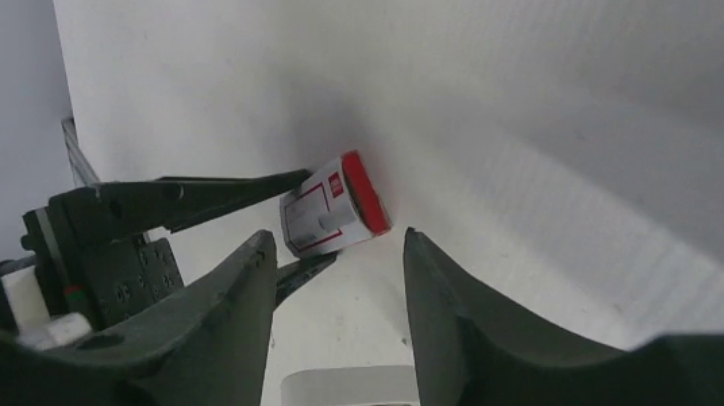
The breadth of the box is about 0.036 m.
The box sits 0.236 m from the camera.
